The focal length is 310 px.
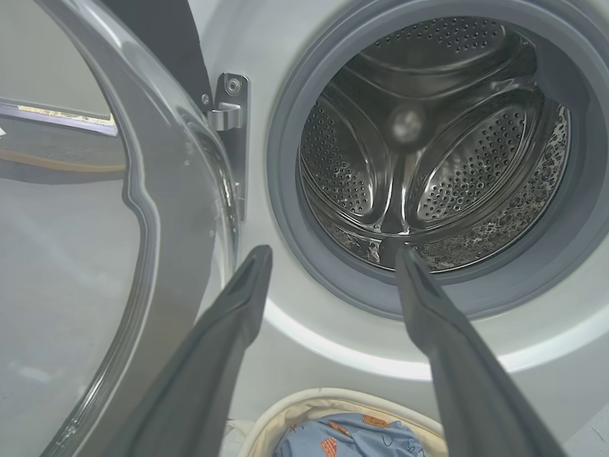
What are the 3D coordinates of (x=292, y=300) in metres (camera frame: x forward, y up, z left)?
(0.393, -0.088, 0.015)

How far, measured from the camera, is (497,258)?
357mm

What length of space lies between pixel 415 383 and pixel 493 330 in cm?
11.9

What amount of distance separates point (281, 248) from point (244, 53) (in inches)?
7.62

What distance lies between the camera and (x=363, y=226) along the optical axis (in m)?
0.741

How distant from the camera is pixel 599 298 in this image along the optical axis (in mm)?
298

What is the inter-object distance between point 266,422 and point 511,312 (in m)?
0.304

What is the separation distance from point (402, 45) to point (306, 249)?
0.407 m

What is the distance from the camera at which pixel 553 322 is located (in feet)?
1.067

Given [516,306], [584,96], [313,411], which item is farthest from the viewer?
[313,411]

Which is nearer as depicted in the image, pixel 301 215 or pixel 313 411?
pixel 301 215

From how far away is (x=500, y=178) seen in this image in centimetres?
60.7

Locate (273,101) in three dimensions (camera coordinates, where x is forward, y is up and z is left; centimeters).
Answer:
(27.8, 11.2, 2.7)

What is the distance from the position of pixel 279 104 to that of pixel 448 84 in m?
0.412

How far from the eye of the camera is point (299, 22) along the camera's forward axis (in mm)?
241

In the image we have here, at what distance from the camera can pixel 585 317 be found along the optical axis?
0.312m

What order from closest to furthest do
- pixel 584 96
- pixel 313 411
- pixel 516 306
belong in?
pixel 584 96 → pixel 516 306 → pixel 313 411

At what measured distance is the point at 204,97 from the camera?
242mm

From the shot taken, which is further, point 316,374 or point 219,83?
point 316,374

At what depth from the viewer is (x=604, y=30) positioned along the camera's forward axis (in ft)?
0.637

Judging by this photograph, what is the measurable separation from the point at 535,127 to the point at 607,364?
421mm

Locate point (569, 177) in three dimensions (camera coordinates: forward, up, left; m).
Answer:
(0.277, 0.050, -0.258)

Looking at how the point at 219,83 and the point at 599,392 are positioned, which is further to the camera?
the point at 599,392
